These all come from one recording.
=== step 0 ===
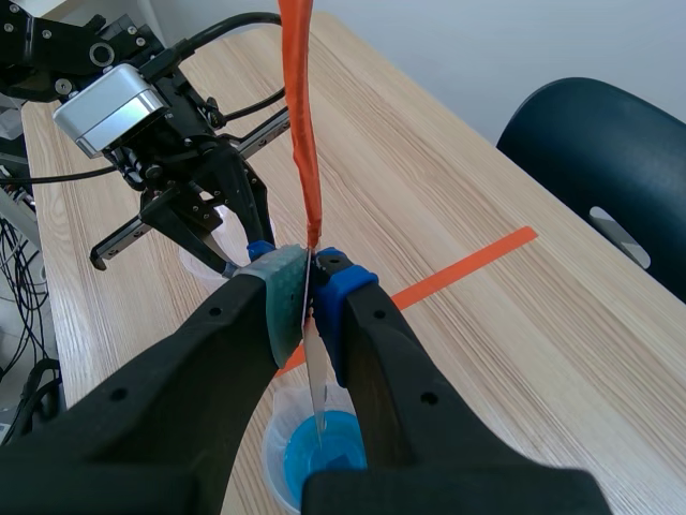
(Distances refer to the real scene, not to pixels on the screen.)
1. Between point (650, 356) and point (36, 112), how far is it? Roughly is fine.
37 inches
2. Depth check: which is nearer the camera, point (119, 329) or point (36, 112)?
point (119, 329)
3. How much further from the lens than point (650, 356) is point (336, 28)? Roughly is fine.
16 inches
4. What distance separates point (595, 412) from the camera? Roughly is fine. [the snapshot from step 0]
15 inches
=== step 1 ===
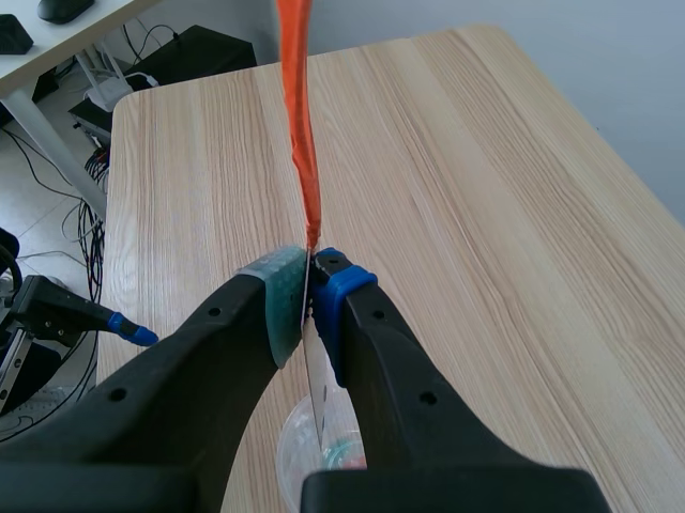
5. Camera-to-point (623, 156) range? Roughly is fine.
32 inches
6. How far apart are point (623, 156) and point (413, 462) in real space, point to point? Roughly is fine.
37 inches
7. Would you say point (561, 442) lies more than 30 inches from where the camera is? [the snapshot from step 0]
no
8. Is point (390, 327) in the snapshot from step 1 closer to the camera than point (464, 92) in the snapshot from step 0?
yes
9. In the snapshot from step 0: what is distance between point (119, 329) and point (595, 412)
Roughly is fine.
19 inches
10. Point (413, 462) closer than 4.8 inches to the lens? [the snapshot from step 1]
yes
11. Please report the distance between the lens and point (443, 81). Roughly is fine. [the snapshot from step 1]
23 inches
